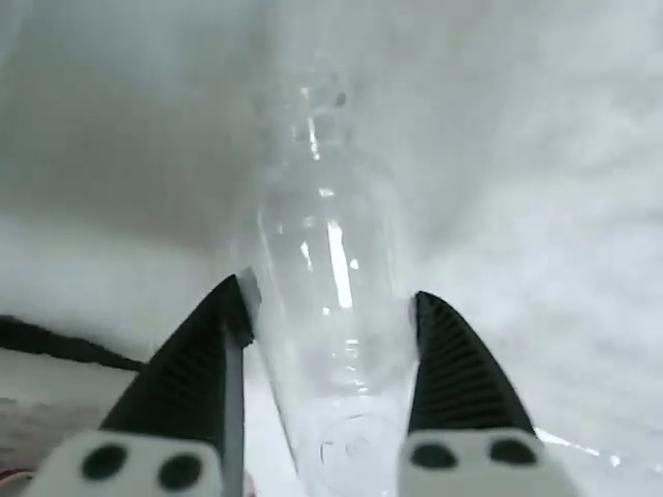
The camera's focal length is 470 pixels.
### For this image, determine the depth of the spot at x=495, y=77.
0.116 meters

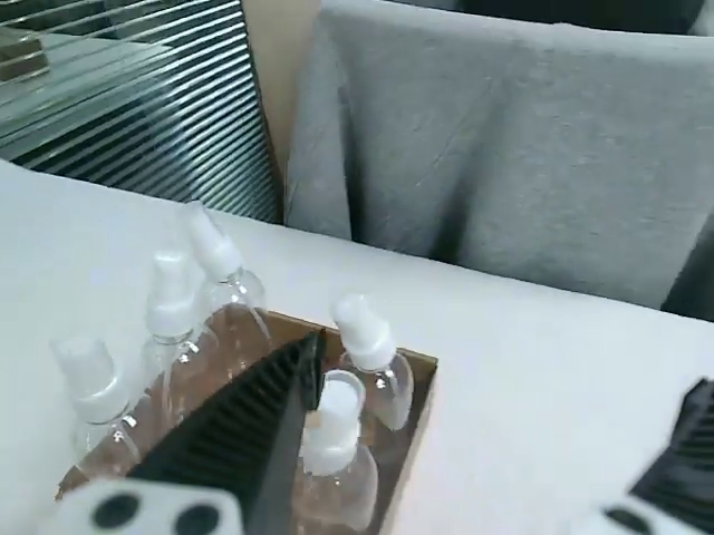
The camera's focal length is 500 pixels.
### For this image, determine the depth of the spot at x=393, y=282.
0.419 meters

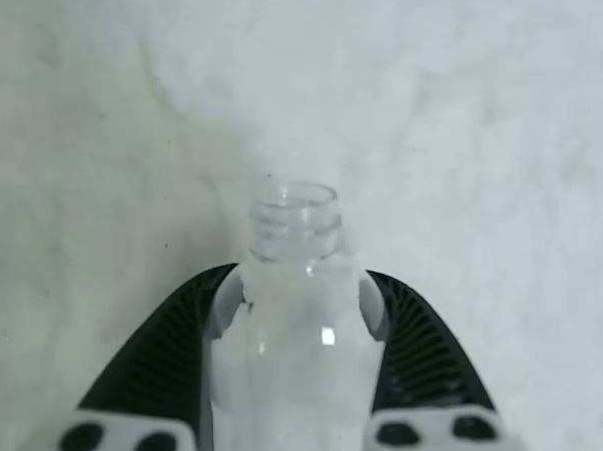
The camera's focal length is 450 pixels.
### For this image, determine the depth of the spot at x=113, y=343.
0.146 meters

